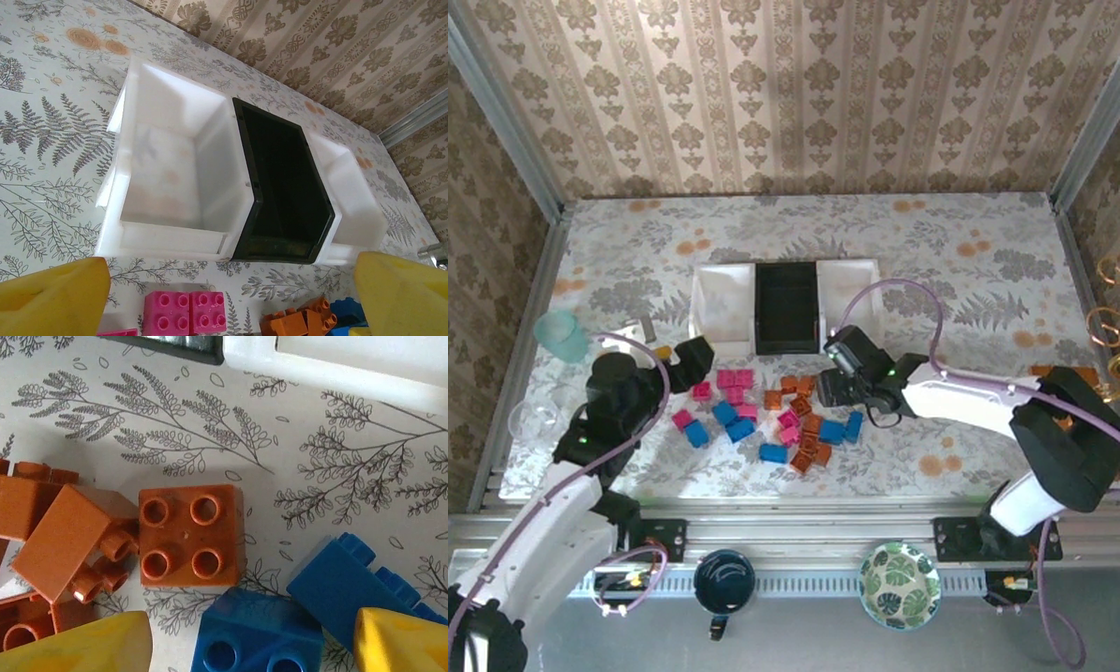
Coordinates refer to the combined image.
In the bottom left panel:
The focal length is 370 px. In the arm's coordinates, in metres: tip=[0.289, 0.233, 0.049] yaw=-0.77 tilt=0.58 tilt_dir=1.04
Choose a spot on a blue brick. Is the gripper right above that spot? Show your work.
Blue brick: at (251, 663)
Going straight down, the gripper lands at: (253, 628)
Gap right in the picture ≈ 0.001 m
Gap up in the picture ≈ -0.006 m
Picture right, in the arm's axes = (cos(yaw), sin(yaw)) = (cos(-0.77), sin(-0.77)) = (0.718, -0.696)
Picture up, in the arm's axes = (-sin(yaw), cos(yaw)) = (0.696, 0.718)
Move = gap right * picture right + gap up * picture up = 0.001 * (0.718, -0.696) + (-0.006) * (0.696, 0.718) = (-0.003, -0.005) m
Goal = tip + move = (0.289, 0.233) + (-0.003, -0.005) = (0.286, 0.228) m
Distance to move = sqrt((-0.003)^2 + (-0.005)^2) = 0.006 m
Lined up (within 0.02 m)? 0.006 < 0.02, so yes
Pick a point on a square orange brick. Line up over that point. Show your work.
Square orange brick: at (192, 536)
Going straight down, the gripper lands at: (253, 628)
Gap right in the picture ≈ -0.020 m
Gap up in the picture ≈ 0.024 m
Picture right, in the arm's axes = (cos(yaw), sin(yaw)) = (cos(-0.77), sin(-0.77)) = (0.718, -0.696)
Picture up, in the arm's axes = (-sin(yaw), cos(yaw)) = (0.696, 0.718)
Move = gap right * picture right + gap up * picture up = -0.020 * (0.718, -0.696) + 0.024 * (0.696, 0.718) = (0.002, 0.031) m
Goal = tip + move = (0.289, 0.233) + (0.002, 0.031) = (0.291, 0.264) m
Distance to move = sqrt(0.002^2 + 0.031^2) = 0.031 m
Lined up already (within 0.02 m)? 0.031 >= 0.02, so no
